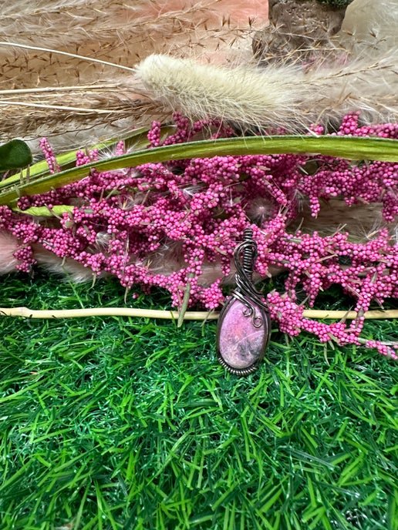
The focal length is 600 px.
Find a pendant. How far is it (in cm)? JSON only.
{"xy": [243, 317], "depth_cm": 21.4}
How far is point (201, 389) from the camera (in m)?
0.212
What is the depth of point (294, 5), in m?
0.214
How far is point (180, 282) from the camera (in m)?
0.229
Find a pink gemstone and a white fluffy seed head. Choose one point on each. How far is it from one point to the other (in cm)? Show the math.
Pink gemstone: pixel (241, 335), depth ≈ 21.2 cm
White fluffy seed head: pixel (224, 90), depth ≈ 20.9 cm
Difference across the image ≈ 8.6 cm
Depth difference = 21.2 - 20.9 = 0.3 cm
Total distance = sqrt(difference across the image^2 + depth difference^2) = sqrt(8.6^2 + 0.3^2) = 8.6 cm
